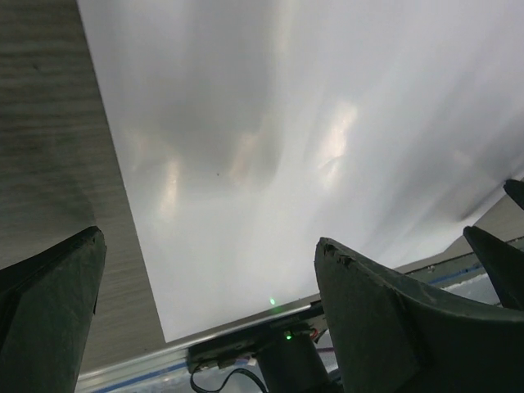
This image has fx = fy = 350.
The white sheet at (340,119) left of the gripper? (Y/N) N
Approach-axis distance from fingertips to the white sheet, please. Tell me briefly. About 4.1 cm.
